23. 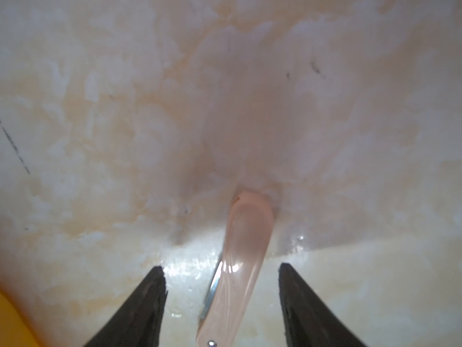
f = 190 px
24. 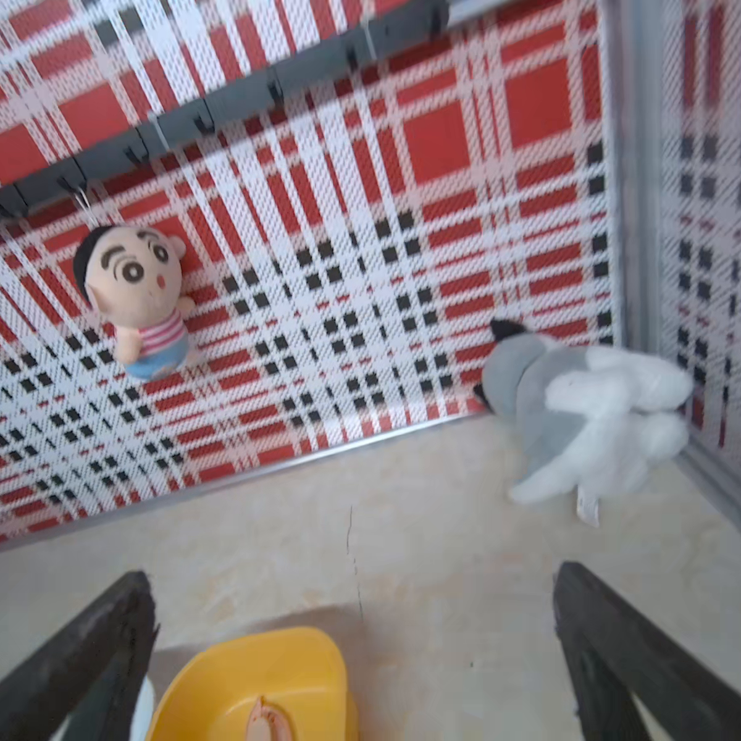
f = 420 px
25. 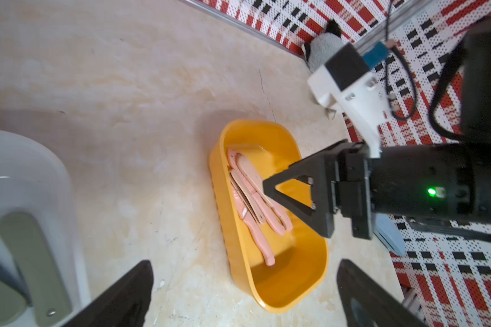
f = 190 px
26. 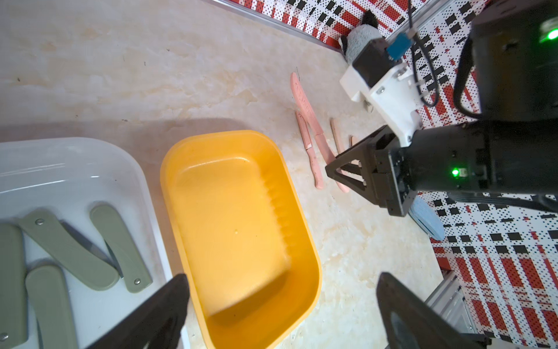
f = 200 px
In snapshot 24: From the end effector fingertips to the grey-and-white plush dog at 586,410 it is 14.8 inches.
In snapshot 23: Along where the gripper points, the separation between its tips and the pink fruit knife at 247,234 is 0.6 inches.
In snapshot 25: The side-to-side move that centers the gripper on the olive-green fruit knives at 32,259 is 7.3 inches to the left.
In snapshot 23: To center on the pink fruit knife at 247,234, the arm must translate right.
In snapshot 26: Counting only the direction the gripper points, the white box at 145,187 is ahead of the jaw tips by 4.2 inches.
